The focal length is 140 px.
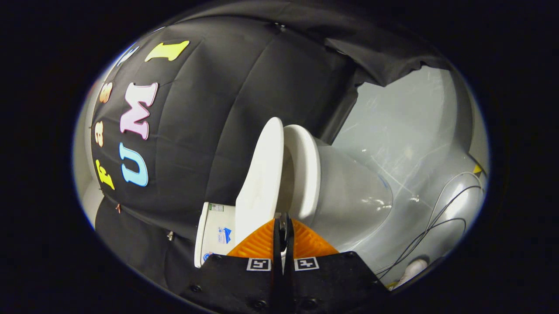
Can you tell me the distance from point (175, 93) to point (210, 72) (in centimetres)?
21.5

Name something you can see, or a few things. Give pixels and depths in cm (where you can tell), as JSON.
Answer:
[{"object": "grey floor", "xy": [406, 144]}, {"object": "tank", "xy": [221, 231], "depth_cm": 43.7}, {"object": "lid", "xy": [260, 179]}, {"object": "bowl", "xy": [353, 196]}, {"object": "seat", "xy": [305, 170]}]

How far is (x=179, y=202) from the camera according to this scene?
763 millimetres

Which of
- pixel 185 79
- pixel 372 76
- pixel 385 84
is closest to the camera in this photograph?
pixel 185 79

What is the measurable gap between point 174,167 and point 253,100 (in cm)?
62.0

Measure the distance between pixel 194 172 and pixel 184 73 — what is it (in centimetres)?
63.7

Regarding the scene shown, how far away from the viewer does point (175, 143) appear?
1.989 feet

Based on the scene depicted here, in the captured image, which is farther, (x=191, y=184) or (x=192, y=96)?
(x=191, y=184)

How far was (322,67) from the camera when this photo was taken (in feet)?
1.950

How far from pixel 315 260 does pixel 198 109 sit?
75.3 centimetres

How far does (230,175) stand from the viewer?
30.40 inches

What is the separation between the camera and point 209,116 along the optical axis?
23.51 inches

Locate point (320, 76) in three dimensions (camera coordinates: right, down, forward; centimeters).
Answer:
(20.3, -53.8, 61.9)

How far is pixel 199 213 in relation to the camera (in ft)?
2.764

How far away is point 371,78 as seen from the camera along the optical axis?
585 mm

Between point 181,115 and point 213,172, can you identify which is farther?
point 213,172

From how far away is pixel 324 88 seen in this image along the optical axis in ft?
2.170

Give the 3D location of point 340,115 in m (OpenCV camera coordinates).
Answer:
(0.329, -0.309, 0.732)
